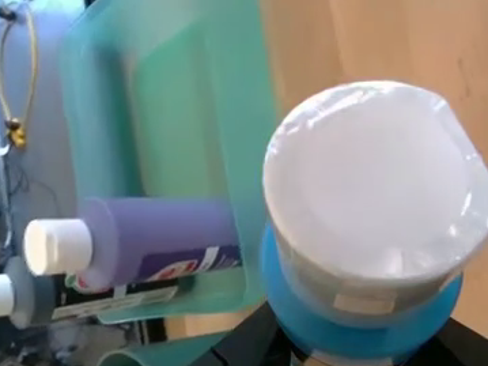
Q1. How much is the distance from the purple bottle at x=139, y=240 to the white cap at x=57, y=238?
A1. 3.8 cm

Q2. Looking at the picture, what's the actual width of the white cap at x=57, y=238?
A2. 3.2 cm

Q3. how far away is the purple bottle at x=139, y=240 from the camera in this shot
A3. 22.9 cm

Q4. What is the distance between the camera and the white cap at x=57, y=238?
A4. 20.9 cm

